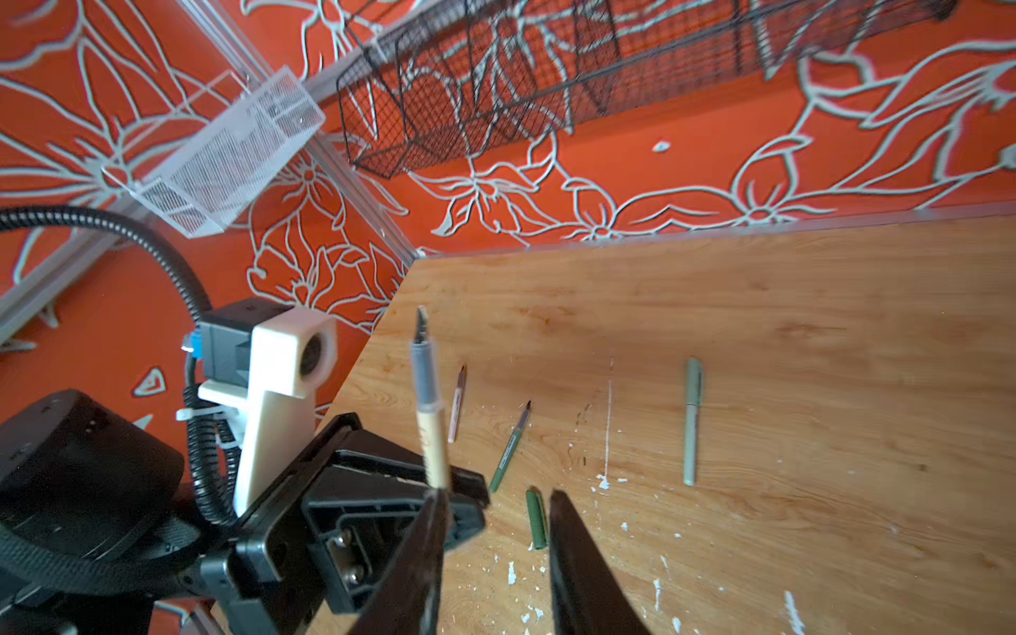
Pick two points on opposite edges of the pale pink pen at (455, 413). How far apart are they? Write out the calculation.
True size: about 12.4 cm
Edge pixels: (451, 443), (463, 365)
Size in the image = sqrt((463 - 451)^2 + (443 - 365)^2) = 79 px
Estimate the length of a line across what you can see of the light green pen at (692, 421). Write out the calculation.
True size: about 13.6 cm
Edge pixels: (689, 486), (695, 358)
Size in the image = sqrt((695 - 689)^2 + (486 - 358)^2) = 128 px
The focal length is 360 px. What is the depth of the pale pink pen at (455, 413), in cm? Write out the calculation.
Depth = focal length * true size / size in the image = 360 * 12.4 / 79 = 56.5 cm
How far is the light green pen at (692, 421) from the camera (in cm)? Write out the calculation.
Depth = focal length * true size / size in the image = 360 * 13.6 / 128 = 38.2 cm
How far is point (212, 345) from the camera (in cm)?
15.3
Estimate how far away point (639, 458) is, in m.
0.407
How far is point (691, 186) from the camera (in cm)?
52.6
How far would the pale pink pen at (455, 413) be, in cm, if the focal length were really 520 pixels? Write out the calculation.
Depth = focal length * true size / size in the image = 520 * 12.4 / 79 = 81.6 cm
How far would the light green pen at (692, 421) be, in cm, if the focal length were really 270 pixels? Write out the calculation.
Depth = focal length * true size / size in the image = 270 * 13.6 / 128 = 28.7 cm
